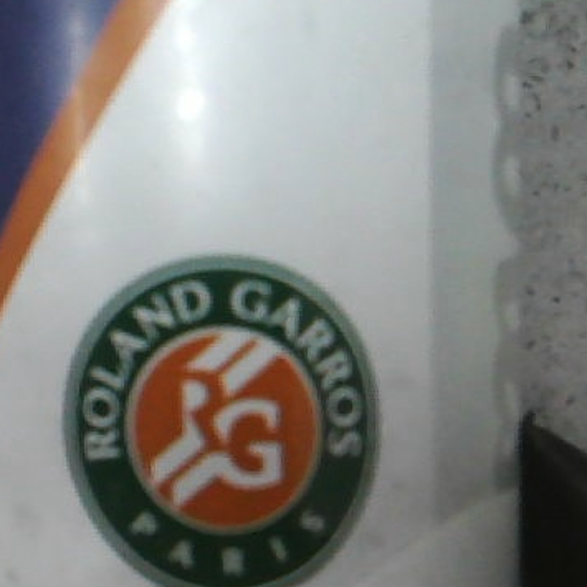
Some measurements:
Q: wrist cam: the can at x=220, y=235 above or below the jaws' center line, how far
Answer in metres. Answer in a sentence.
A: In the gripper frame, the vertical correction needed to align with the can at x=220, y=235 is 0.048 m up.
